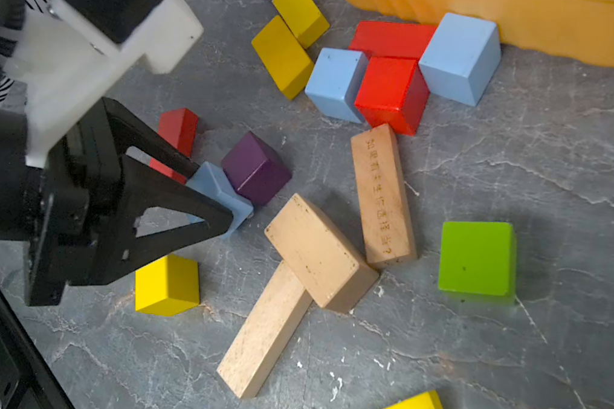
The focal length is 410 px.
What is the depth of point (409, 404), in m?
0.19
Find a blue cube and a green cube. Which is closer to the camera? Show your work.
Blue cube: at (463, 54), depth ≈ 20.7 cm
Green cube: at (478, 246), depth ≈ 17.7 cm
Compare the depths: 17.7 < 20.7
Answer: green cube
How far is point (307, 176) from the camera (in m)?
0.27
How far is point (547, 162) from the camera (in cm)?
20.2
